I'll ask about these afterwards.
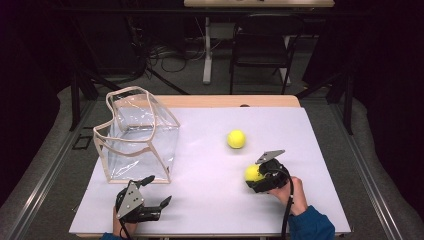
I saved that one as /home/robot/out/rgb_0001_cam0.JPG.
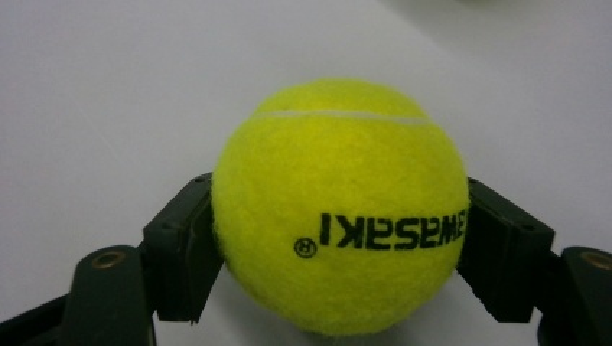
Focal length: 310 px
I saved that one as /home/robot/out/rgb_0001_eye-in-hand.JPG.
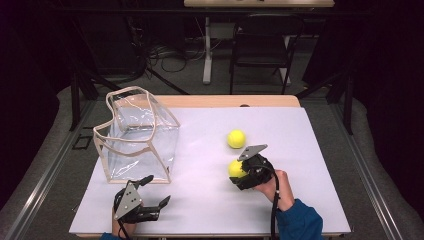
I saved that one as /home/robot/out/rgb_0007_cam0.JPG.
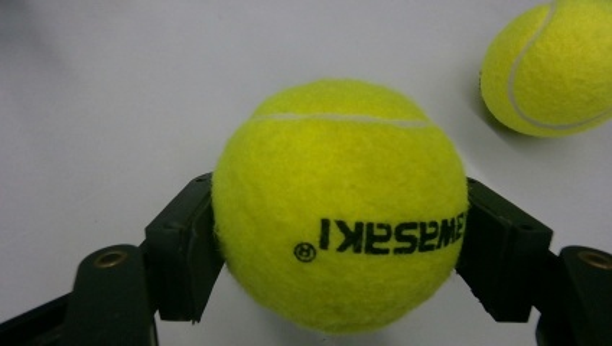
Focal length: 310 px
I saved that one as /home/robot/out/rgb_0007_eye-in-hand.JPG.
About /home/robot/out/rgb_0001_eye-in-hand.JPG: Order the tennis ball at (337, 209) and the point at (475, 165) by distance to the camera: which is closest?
The tennis ball at (337, 209)
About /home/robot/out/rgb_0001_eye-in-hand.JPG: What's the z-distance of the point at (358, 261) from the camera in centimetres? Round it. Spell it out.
Six centimetres
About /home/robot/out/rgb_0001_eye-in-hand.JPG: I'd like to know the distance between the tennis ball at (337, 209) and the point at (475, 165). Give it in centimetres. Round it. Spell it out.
Ten centimetres
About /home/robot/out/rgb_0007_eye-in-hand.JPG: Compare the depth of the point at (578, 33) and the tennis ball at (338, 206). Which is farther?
The point at (578, 33)
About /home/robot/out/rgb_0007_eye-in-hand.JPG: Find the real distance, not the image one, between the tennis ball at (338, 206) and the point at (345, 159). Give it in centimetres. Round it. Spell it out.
One centimetre
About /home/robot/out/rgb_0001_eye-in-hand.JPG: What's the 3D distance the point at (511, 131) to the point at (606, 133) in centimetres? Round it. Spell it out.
Four centimetres
